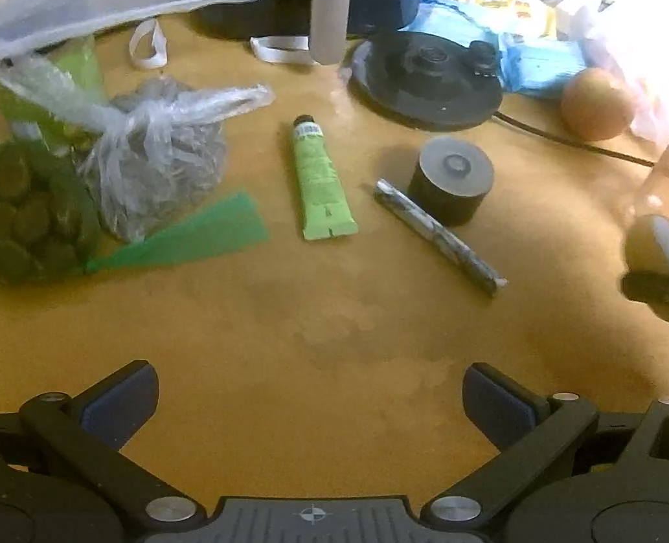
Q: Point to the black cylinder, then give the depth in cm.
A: [447, 180], 30.9 cm
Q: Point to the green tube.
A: [319, 178]
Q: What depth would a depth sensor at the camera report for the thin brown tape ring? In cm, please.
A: No thin brown tape ring visible.
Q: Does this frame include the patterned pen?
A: Yes.
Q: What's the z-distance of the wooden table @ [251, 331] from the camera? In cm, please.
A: 27.6 cm.
